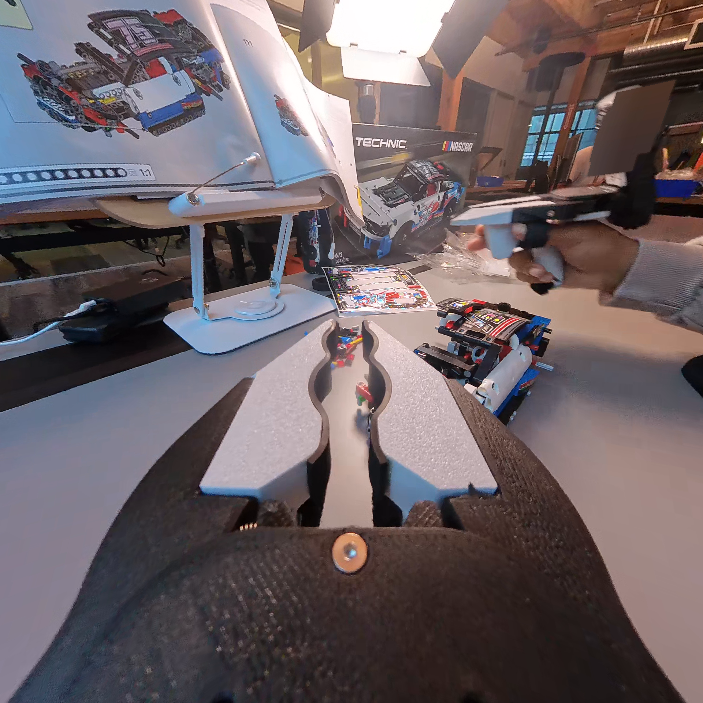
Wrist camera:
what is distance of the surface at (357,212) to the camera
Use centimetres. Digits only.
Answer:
48.7
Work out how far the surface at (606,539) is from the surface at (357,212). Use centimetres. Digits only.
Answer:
48.3
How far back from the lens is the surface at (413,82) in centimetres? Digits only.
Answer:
55.8
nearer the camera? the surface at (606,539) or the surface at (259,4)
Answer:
surface at (606,539)
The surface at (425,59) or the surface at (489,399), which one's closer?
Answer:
surface at (489,399)
